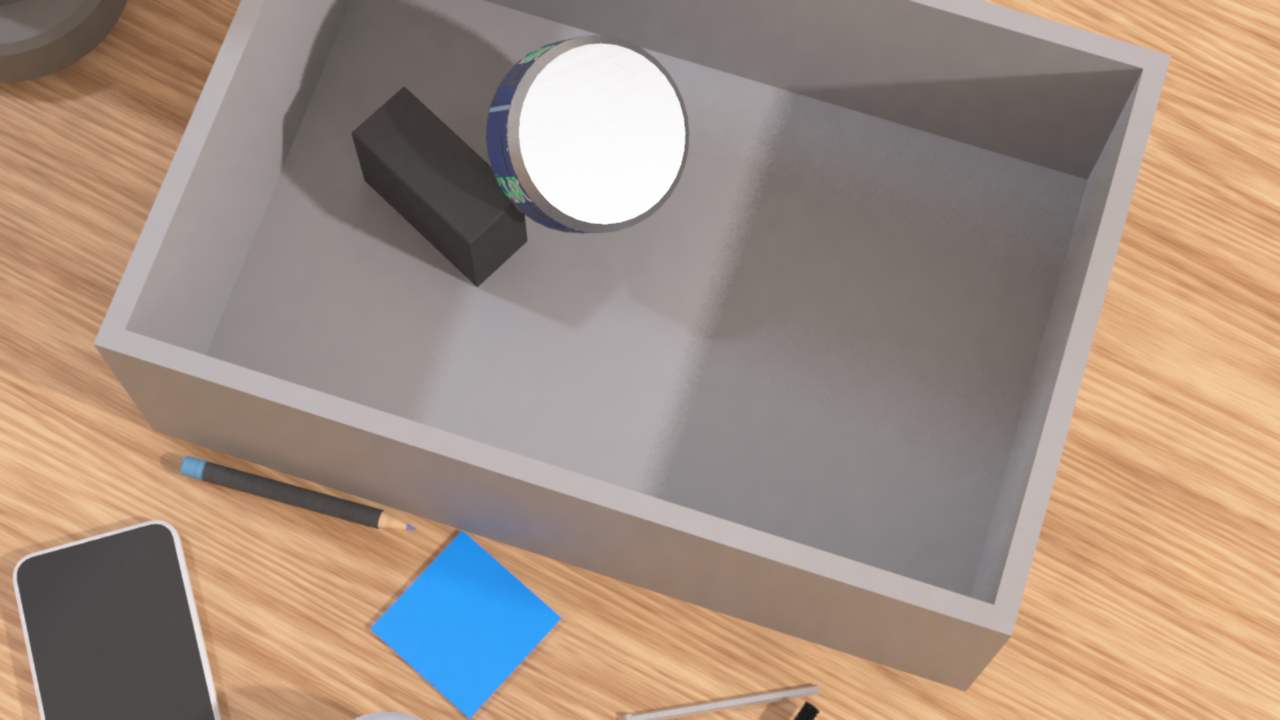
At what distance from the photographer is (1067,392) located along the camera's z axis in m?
0.876

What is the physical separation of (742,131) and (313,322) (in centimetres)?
22.0

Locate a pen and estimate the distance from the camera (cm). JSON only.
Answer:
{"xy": [290, 494], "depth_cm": 97.5}

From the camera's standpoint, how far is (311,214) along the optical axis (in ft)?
3.361

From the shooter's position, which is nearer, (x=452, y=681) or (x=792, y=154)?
(x=452, y=681)

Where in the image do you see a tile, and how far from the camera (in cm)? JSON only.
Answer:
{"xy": [466, 624], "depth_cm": 96.3}

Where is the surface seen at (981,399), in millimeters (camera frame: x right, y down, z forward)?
(155, 18, 998)

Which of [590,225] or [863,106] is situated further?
[863,106]

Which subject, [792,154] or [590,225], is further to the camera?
[792,154]

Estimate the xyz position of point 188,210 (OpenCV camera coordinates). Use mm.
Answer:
(-188, -62, 915)

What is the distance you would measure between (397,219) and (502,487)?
0.628 feet

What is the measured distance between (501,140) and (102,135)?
0.721 feet

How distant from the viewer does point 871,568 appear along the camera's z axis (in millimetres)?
852

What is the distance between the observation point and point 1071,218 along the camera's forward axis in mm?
1027

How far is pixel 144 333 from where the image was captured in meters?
0.907

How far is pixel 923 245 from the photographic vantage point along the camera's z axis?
40.22 inches

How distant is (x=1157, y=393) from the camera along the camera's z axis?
100.2 cm

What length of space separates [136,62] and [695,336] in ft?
0.986

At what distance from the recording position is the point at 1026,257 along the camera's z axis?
1020 millimetres
